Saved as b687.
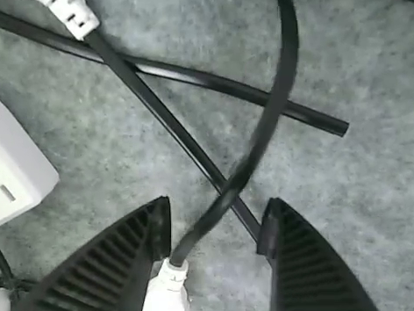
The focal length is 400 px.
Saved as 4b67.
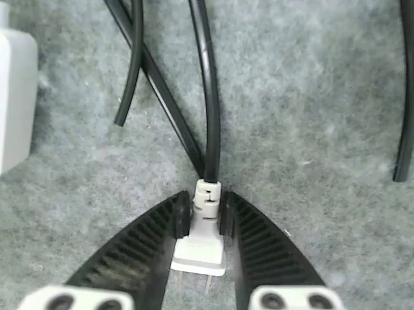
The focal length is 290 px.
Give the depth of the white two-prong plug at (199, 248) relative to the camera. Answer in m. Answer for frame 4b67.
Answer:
approx. 0.13 meters
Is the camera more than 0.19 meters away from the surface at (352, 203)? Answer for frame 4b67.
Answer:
no
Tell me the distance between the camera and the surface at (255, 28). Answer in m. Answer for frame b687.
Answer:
approx. 0.14 meters
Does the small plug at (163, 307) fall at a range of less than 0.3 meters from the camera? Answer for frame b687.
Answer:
yes
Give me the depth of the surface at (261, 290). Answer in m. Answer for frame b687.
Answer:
approx. 0.18 meters
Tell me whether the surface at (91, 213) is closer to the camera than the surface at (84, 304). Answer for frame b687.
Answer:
no
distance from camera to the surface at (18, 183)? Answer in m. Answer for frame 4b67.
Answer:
approx. 0.13 meters
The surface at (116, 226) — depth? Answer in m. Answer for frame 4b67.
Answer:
approx. 0.14 meters
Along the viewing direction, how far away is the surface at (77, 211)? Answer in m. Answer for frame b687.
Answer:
approx. 0.17 meters
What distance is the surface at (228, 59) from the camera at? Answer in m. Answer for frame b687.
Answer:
approx. 0.14 meters
